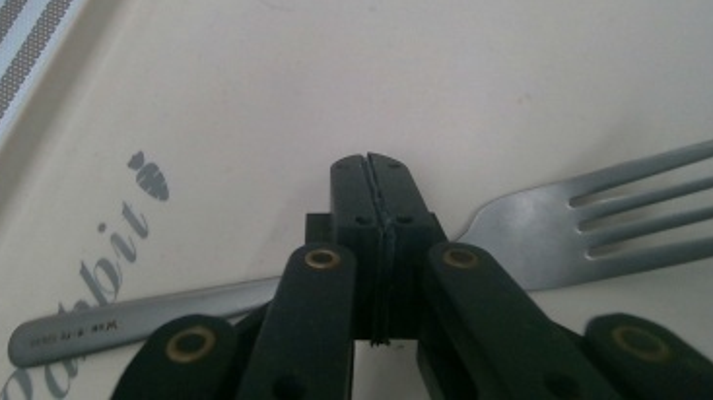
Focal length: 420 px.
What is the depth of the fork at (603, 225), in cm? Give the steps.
Actual size ~ 2.4 cm
Edges: (592, 174), (615, 276)
Size in the image = sqrt((615 - 592)**2 + (276 - 174)**2) = 105 px
Distance from the camera = focal length * actual size / size in the image = 420 * 2.4 / 105 = 9.6 cm
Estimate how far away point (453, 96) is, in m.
0.117
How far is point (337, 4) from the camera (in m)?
0.134
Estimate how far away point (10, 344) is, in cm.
12.6
